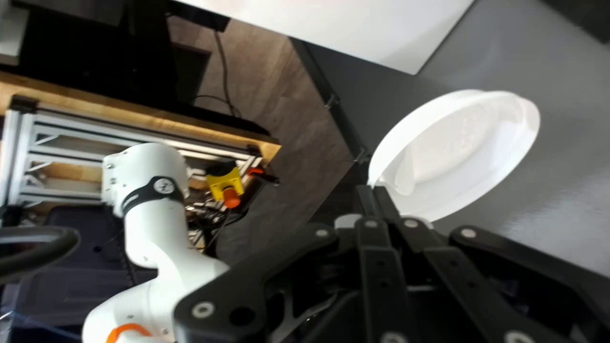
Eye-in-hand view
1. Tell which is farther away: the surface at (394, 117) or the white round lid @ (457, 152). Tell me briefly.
The farther one is the surface at (394, 117).
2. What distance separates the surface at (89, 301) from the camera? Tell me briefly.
About 32.3 inches.
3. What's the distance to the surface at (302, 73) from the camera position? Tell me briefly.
Roughly 76.4 inches from the viewpoint.
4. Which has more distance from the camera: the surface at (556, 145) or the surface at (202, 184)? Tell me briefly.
The surface at (202, 184) is further.
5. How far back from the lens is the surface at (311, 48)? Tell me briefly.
Looks like 52.9 inches.
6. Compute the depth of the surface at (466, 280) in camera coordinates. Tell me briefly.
Roughly 3.6 inches from the viewpoint.
